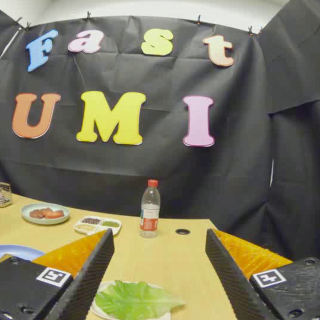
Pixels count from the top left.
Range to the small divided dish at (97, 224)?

Around 26.3 inches.

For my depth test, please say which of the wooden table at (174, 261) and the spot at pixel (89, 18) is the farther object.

It's the spot at pixel (89, 18).

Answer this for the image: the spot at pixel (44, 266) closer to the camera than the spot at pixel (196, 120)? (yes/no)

Yes

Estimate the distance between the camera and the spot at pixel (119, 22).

Roughly 36.4 inches.

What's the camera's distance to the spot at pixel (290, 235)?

It's roughly 26.6 inches from the lens.

